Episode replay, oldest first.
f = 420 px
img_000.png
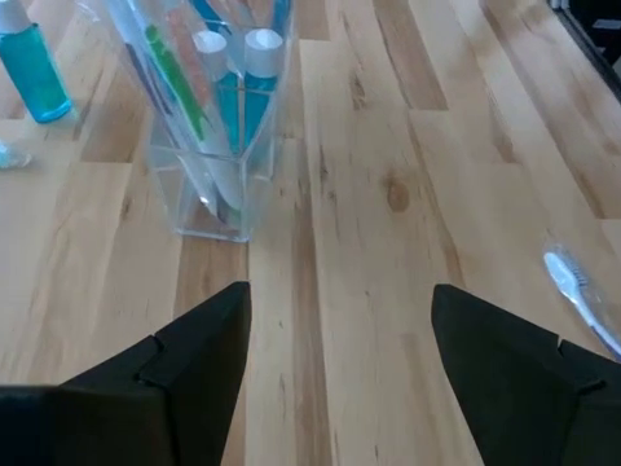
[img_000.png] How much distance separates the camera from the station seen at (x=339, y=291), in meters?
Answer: roughly 0.267 m
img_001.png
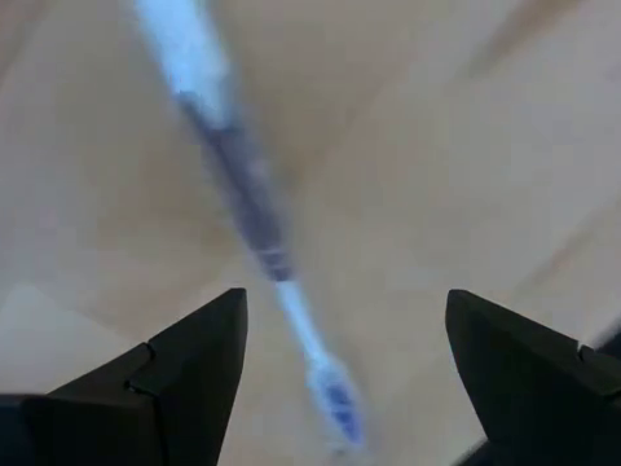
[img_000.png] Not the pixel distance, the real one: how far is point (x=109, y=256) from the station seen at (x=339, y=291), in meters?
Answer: roughly 0.149 m
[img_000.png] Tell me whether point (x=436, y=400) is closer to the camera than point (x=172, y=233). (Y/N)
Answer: Y
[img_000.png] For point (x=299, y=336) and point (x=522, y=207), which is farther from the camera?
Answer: point (x=522, y=207)
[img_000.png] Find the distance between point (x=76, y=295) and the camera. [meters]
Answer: roughly 0.248 m
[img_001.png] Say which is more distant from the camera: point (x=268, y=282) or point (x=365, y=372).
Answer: point (x=365, y=372)
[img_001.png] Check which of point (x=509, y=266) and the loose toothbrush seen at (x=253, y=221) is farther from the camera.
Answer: point (x=509, y=266)
